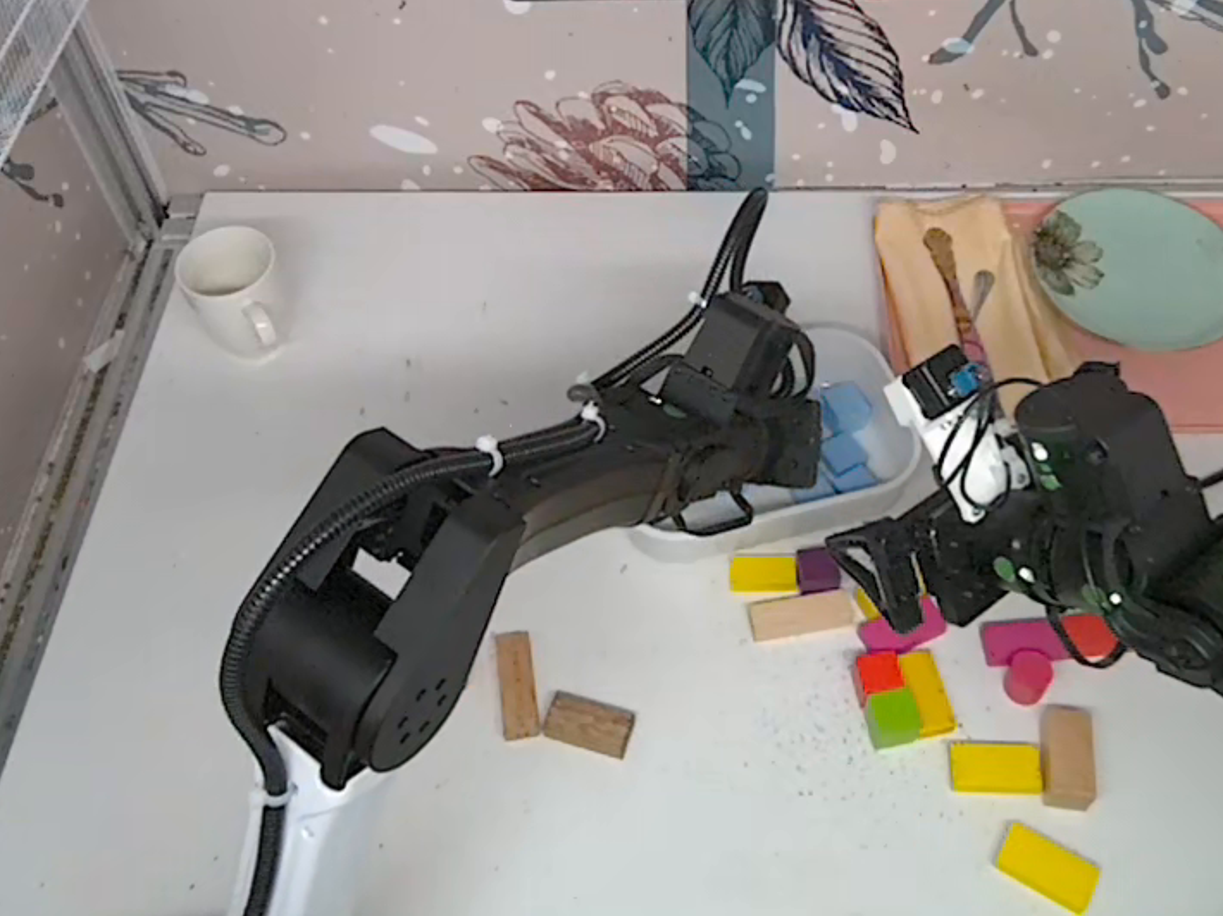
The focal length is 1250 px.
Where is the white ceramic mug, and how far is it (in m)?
(224, 271), 1.075 m
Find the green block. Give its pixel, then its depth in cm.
(894, 713), 88.6 cm
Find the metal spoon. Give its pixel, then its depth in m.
(939, 243), 1.179 m
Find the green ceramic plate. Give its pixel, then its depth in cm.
(1172, 281), 114.5 cm
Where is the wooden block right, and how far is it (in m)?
(1068, 732), 0.868 m
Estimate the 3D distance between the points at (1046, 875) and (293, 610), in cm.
54.9
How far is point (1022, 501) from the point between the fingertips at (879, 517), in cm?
12.5
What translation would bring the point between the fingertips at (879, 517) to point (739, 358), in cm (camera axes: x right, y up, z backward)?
-8.9, 10.1, 1.1
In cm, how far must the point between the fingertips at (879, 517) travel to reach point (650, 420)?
17.0
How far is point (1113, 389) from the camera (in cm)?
61.7
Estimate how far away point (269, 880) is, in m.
0.582
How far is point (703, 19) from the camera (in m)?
1.127
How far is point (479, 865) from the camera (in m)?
0.840
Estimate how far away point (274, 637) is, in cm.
54.5
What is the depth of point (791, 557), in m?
0.961
